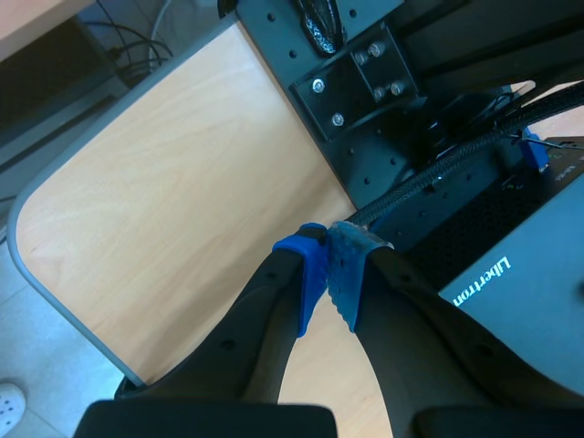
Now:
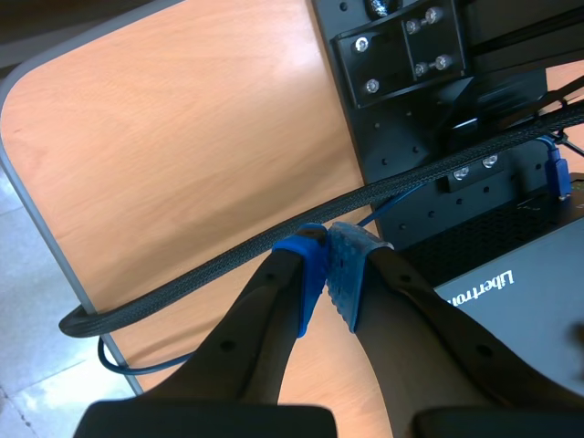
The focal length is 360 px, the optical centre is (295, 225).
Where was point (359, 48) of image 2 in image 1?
[316, 90]
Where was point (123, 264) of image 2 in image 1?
[156, 336]
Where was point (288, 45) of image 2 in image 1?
[251, 102]
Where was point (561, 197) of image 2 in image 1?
[541, 169]
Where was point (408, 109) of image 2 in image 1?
[377, 126]
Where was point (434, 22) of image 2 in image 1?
[380, 55]
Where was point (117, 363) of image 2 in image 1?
hidden
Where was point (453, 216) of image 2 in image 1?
[443, 211]
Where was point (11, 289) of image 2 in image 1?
[54, 350]
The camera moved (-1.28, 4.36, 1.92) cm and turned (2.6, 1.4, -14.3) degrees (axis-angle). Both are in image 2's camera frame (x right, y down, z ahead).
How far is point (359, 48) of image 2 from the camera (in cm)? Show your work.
In image 1: (316, 90)
Lens distortion: small
With the camera's turn undone = (316, 90) rotated by (-2.6, -1.4, 14.3) degrees = (337, 117)
Parallax in y = 117 − 48 = 69 px
Pixels from centre = 117 − 225 = -108 px
Depth = (focal length × move down − pixels from centre × move ahead) / parallax = (360 × 4.36 − (-108) × 1.92) / 69 = (1569.6 − (-207.36)) / 69 = 1776.96 / 69 = 25.8 cm
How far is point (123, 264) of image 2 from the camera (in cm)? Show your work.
In image 1: (156, 336)
Lens distortion: small
With the camera's turn undone = (156, 336) rotated by (-2.6, -1.4, 14.3) degrees = (118, 315)
Parallax in y = 315 − 264 = 51 px
Pixels from centre = 315 − 225 = 90 px
Depth = (focal length × move down − pixels from centre × move ahead) / parallax = (360 × 4.36 − 90 × 1.92) / 51 = (1569.6 − 172.8) / 51 = 1396.8 / 51 = 27.4 cm
